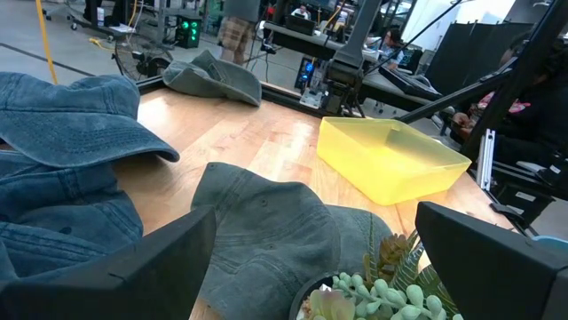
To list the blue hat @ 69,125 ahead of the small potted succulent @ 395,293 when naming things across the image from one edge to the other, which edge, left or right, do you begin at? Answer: Left.
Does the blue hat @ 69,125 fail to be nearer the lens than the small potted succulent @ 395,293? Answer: Yes.
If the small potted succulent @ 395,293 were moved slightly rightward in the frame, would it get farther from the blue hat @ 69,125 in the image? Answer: Yes.
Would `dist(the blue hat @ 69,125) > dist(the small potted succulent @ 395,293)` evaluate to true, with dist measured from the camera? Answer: Yes.
